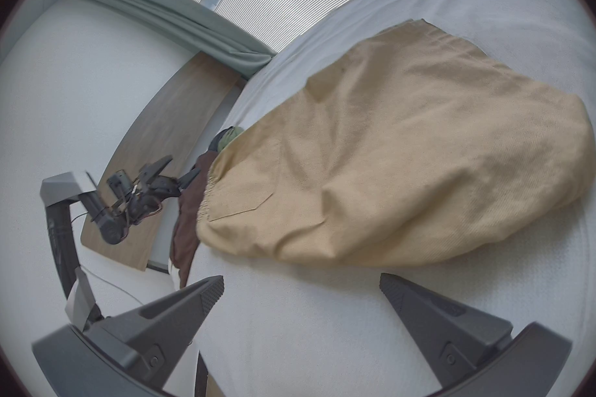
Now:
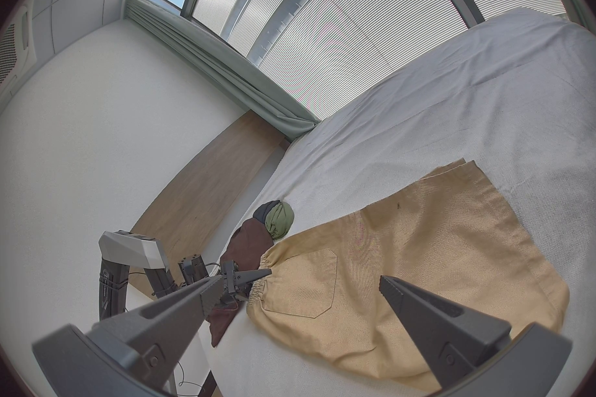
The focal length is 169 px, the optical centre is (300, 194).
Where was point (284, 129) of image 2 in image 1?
[238, 65]
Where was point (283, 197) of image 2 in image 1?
[237, 124]
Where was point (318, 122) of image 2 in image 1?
[275, 54]
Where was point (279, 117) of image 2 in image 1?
[232, 53]
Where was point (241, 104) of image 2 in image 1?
[190, 46]
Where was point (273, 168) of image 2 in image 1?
[231, 108]
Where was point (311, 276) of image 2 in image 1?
[255, 172]
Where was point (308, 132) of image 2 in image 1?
[265, 65]
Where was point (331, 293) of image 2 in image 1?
[275, 179]
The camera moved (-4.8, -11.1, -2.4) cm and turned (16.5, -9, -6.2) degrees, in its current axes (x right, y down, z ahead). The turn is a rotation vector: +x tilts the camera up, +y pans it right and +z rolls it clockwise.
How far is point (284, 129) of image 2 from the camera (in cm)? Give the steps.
Same point in image 1: (238, 65)
Lens distortion: too large to triangulate
Depth ≈ 130.0 cm
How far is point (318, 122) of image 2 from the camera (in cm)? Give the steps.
Same point in image 1: (275, 54)
Lens distortion: too large to triangulate
Depth ≈ 125.7 cm
